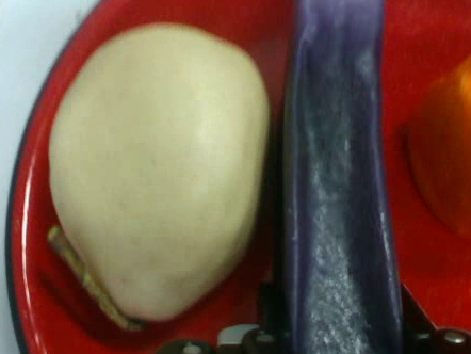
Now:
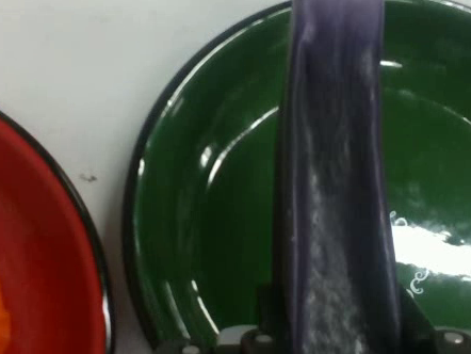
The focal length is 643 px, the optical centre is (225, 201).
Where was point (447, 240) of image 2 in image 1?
out of view
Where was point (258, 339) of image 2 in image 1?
on the gripper
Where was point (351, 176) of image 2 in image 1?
moved
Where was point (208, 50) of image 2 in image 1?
out of view
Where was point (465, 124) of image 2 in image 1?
out of view
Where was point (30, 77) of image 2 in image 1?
out of view
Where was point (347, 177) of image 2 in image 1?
moved
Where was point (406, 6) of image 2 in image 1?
out of view
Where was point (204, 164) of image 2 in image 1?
out of view
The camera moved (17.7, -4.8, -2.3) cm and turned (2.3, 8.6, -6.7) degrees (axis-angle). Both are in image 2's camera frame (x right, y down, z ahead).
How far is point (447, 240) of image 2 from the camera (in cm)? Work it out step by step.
In image 1: out of view, so can't triangulate
Depth by eye ≈ 29.5 cm
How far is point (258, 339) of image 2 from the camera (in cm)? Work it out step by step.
In image 1: it moves with the camera, so can't triangulate
Depth by eye ≈ 13.2 cm
